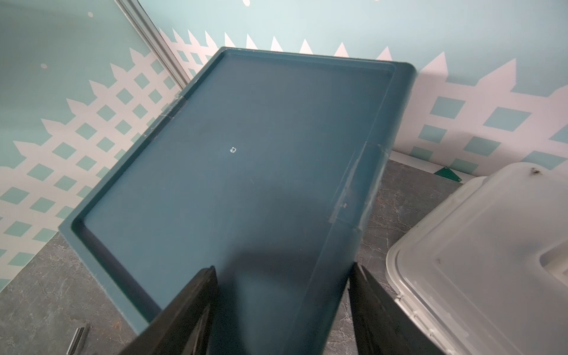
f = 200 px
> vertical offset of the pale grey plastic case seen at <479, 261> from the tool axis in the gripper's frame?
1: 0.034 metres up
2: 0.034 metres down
2
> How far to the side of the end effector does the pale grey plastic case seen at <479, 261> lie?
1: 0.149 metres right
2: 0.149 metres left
1
